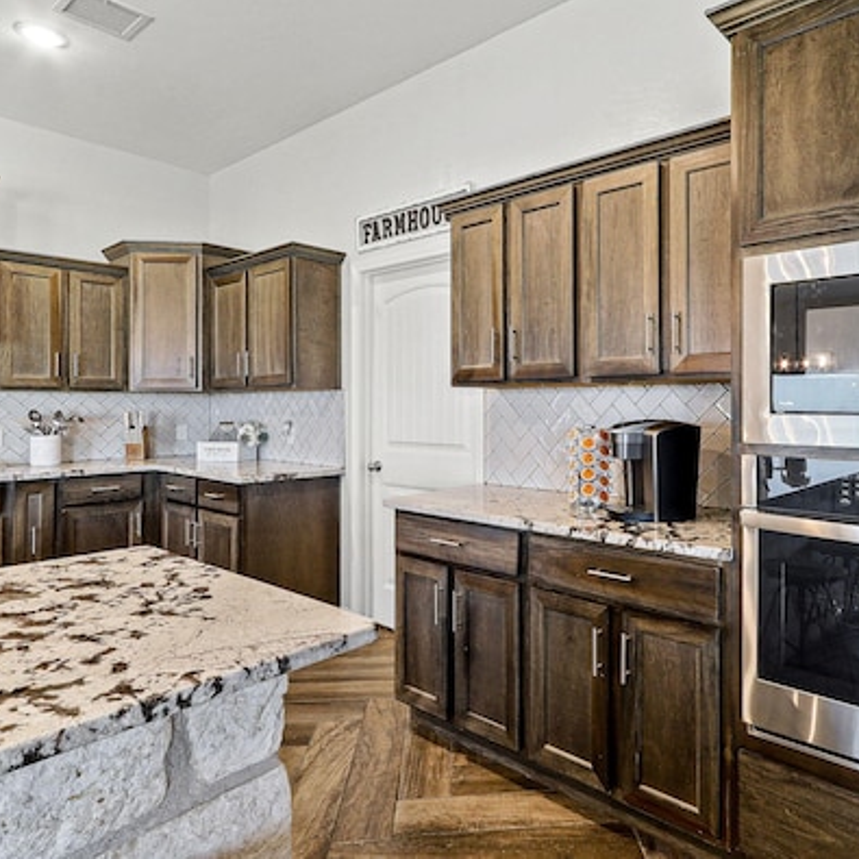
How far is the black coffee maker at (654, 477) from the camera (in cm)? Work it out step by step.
Edges: (654, 419), (654, 522)
Actual span ~ 33.7 cm
Span in the image = 522 - 419 = 103 px
Focal length ~ 690 px
Depth = focal length * actual span / span in the image = 690 * 33.7 / 103 = 225.8 cm
